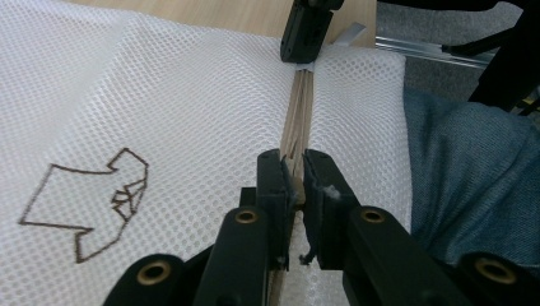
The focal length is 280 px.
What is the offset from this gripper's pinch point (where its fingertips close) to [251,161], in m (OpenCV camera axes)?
(-0.021, -0.003, 0.054)

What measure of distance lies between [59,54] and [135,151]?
10.7cm

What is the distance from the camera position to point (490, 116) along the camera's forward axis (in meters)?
0.238

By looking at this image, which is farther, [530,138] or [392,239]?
[530,138]

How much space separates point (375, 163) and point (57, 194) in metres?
0.184

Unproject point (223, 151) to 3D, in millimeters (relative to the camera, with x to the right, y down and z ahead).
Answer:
(-29, -1, 173)

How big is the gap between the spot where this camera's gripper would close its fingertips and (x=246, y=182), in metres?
0.053

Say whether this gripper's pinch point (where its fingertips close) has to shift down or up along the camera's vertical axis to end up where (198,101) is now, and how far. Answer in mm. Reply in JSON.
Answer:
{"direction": "up", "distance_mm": 43}

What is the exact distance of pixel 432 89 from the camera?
1.064 metres

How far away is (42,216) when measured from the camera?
146mm

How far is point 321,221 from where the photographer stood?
3.06 inches

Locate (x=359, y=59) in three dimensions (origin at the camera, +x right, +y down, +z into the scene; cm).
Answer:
(6.3, -6.6, 19.4)

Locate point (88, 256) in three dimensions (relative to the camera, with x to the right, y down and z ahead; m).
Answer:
(-0.089, 0.051, 0.134)

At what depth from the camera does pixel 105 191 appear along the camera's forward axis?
161 mm

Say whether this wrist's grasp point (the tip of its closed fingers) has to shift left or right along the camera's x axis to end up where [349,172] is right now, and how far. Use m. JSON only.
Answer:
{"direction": "right", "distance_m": 0.036}

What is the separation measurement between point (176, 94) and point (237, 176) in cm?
7.7

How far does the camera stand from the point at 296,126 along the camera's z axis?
0.577ft

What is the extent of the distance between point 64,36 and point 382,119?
0.804 feet

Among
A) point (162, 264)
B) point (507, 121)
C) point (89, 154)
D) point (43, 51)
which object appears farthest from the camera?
point (507, 121)

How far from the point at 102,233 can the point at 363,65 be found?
7.58 inches

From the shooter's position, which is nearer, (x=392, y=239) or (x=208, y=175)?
(x=392, y=239)

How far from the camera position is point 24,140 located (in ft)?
0.563

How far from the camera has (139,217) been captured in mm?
152

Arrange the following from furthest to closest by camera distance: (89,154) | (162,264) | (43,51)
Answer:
1. (43,51)
2. (89,154)
3. (162,264)

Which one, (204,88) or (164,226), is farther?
(204,88)

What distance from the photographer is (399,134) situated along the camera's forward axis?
6.83 inches

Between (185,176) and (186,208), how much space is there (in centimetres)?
2.2
